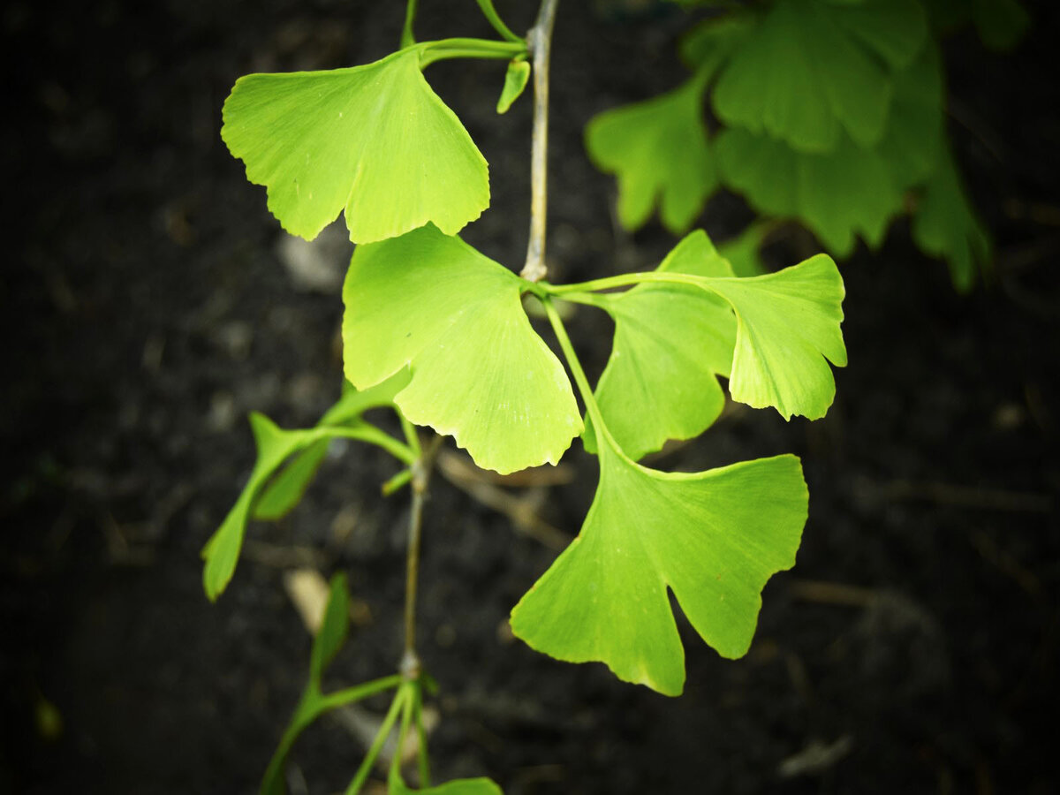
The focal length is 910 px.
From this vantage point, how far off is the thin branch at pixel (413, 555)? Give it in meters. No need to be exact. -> Roughly 0.22 meters
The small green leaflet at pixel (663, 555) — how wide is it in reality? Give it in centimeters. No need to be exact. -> Roughly 6 centimeters
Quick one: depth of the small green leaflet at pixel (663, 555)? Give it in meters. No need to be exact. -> Roughly 0.17 meters
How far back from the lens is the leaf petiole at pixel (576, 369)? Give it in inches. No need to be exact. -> Roughly 7 inches
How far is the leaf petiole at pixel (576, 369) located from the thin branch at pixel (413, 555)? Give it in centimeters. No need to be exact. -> Roughly 7 centimeters
